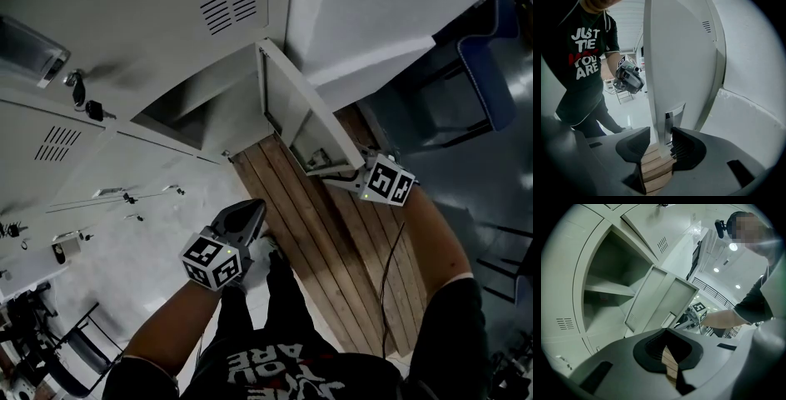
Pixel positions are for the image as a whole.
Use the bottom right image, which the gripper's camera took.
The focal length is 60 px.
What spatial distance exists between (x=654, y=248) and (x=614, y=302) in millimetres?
543

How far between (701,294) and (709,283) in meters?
1.494

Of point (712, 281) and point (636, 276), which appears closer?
point (636, 276)

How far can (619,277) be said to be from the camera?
43.0cm

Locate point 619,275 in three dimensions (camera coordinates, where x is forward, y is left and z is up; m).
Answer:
(0.422, 0.399, 0.234)

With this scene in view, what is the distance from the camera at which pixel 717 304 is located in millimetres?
4881

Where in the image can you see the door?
(660,300)

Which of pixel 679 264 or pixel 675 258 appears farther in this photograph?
pixel 679 264

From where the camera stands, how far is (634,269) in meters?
0.374

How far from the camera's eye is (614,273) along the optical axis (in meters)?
0.380

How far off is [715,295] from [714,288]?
0.713 meters

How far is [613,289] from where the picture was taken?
0.754 ft

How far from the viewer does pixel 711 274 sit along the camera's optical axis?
4752 millimetres

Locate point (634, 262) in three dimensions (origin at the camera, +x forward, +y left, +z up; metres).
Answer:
(0.368, 0.224, 0.295)

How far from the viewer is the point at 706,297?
531.5 centimetres

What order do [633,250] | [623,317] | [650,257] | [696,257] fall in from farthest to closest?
1. [696,257]
2. [623,317]
3. [633,250]
4. [650,257]

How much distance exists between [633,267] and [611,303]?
36.4 cm

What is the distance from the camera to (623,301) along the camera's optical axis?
0.424m
